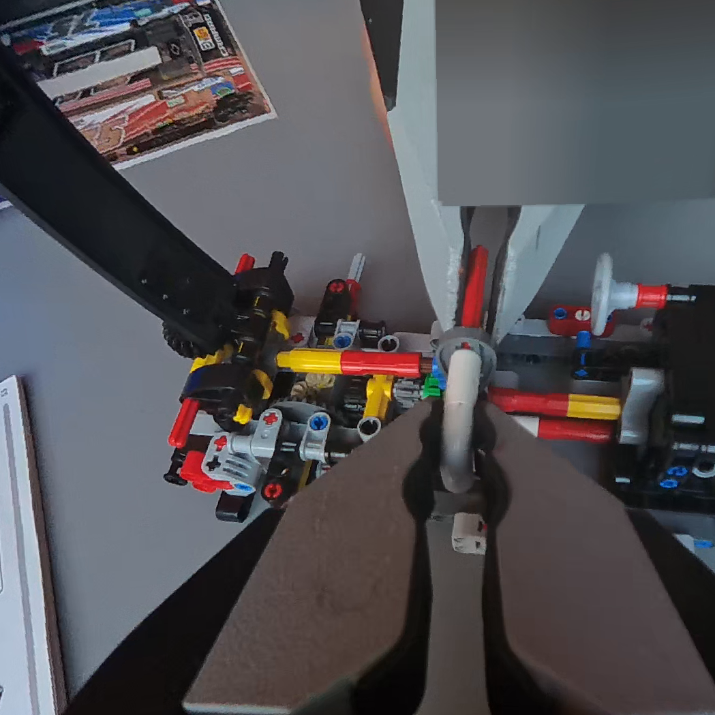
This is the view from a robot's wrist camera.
From the viewpoint of this photo, point (374, 263) is 0.254 meters away.
In camera coordinates, point (147, 697) has a depth of 0.065 meters.
A string stretched from point (637, 459) to point (147, 697) would measure 0.130 meters.
Between point (645, 399) and point (142, 80), the one that comes first in depth is point (645, 399).
Point (643, 335) has a depth from the camera of 0.161 meters.
